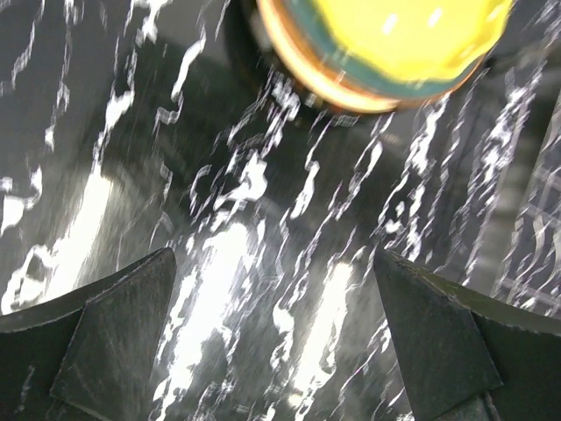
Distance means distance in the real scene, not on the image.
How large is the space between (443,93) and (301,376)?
0.296m

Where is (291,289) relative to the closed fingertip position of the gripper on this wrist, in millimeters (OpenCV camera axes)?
(11, 55, 187)

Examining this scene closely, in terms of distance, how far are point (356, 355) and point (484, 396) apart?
31.9cm

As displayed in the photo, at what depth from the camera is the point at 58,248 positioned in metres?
0.269

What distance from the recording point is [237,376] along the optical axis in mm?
327

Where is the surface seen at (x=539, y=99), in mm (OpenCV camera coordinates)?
(259, -115, 340)

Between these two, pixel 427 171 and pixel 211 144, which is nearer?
pixel 211 144

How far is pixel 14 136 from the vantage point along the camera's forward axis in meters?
0.253

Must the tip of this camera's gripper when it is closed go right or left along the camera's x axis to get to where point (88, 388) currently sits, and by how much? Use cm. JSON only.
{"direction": "left", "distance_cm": 4.5}

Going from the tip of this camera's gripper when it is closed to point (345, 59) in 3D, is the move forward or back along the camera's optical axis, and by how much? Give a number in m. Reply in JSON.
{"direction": "forward", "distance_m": 0.094}

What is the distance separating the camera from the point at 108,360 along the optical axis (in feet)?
0.297

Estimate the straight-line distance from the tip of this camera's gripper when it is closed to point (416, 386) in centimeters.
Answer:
7.1

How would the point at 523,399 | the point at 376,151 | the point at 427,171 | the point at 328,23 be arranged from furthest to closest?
the point at 427,171 > the point at 376,151 > the point at 328,23 > the point at 523,399

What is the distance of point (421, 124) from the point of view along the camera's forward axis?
0.366 m

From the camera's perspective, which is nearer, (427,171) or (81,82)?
(81,82)

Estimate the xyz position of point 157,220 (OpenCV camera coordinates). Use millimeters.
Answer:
(-106, 6, 291)

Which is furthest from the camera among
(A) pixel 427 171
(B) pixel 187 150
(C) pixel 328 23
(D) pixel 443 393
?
(A) pixel 427 171

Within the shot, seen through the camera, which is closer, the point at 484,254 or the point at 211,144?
the point at 211,144

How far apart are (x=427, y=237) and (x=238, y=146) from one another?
0.233 m

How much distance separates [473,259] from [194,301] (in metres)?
0.327

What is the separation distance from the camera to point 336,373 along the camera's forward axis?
36.2 centimetres

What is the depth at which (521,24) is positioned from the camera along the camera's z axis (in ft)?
1.303

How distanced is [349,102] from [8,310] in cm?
31.7

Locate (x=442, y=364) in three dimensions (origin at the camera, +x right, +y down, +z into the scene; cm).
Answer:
(4.3, 4.0, 9.0)

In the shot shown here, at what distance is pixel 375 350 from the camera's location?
375 millimetres

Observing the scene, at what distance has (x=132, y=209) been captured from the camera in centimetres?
28.4

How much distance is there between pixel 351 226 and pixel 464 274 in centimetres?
16.7
